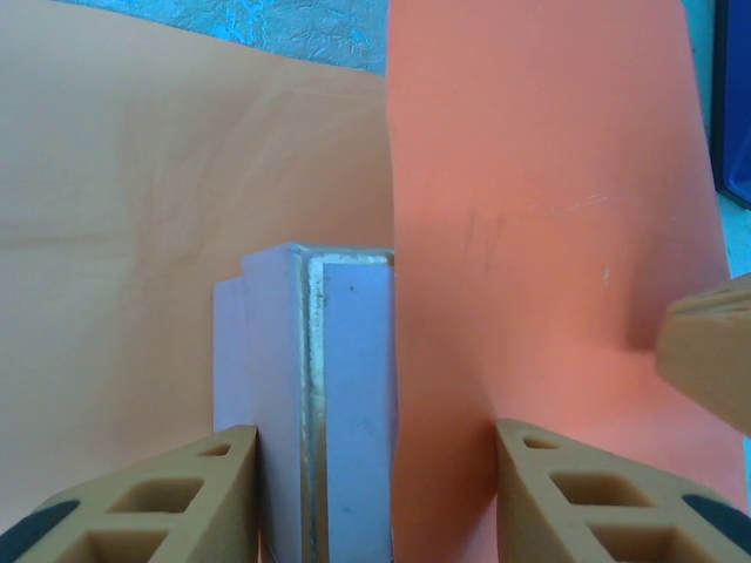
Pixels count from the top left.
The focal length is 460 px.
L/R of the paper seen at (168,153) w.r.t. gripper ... left
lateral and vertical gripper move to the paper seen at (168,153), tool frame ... left: 2 inches, up: 2 inches
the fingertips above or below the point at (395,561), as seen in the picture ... above
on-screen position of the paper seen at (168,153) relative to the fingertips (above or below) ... above
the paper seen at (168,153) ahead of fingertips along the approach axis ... 2 inches
